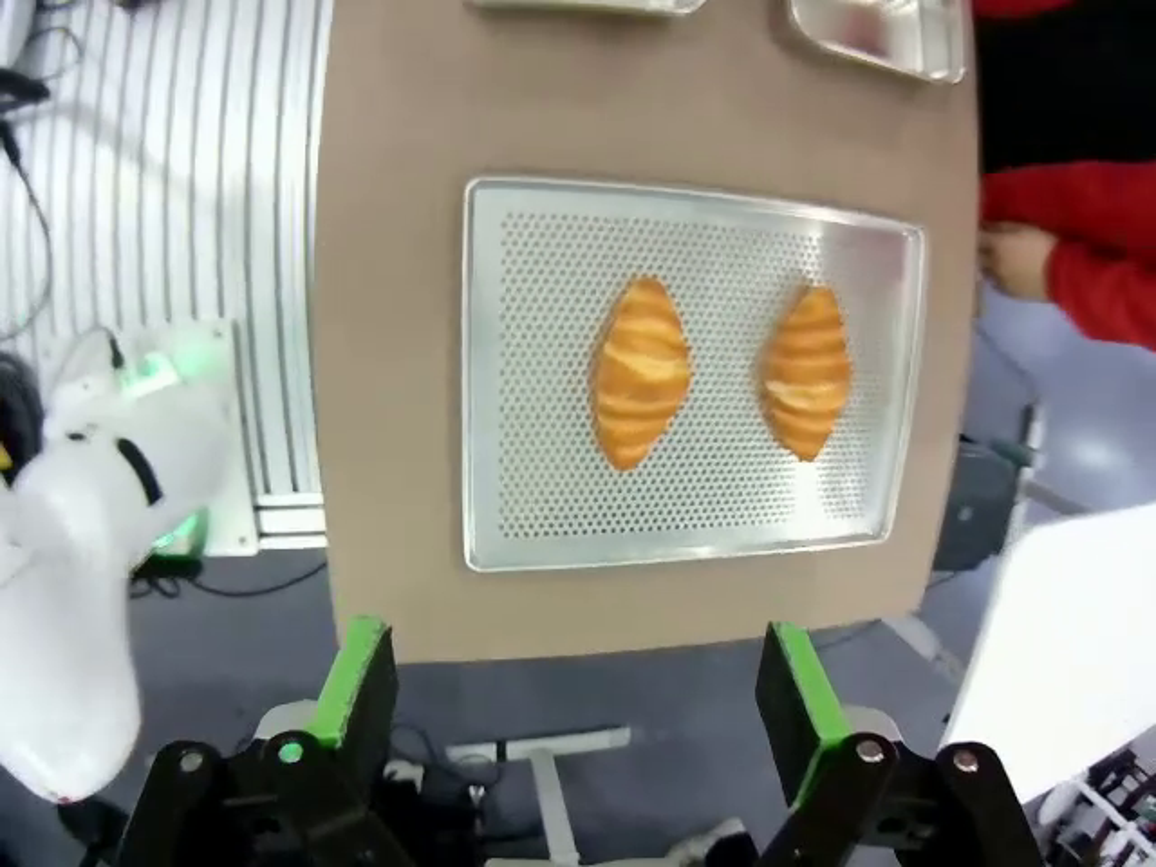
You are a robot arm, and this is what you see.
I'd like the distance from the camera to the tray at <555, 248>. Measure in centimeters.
47.4 cm
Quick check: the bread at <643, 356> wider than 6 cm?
yes
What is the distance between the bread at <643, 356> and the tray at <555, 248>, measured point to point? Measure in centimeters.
10.6 cm
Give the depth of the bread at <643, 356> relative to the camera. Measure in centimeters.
46.2 cm
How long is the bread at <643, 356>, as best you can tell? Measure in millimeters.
129 mm
